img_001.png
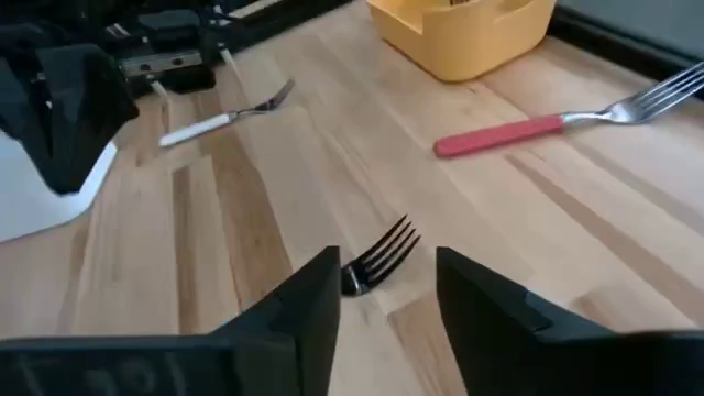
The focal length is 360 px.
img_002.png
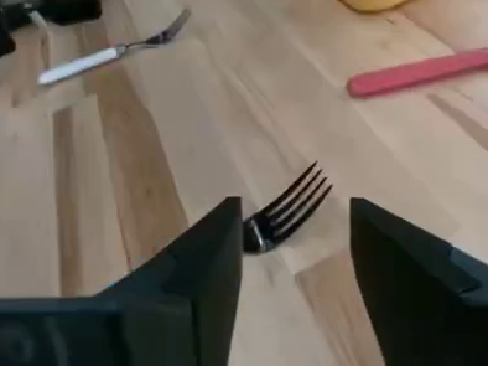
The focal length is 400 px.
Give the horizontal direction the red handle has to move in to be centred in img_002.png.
left

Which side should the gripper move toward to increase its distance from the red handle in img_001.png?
left

